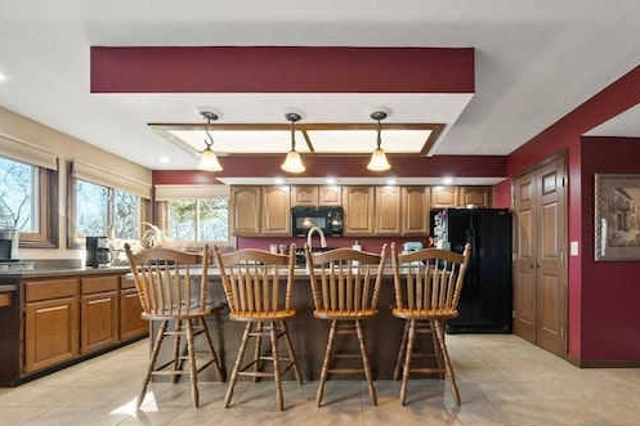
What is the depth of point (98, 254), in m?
3.748
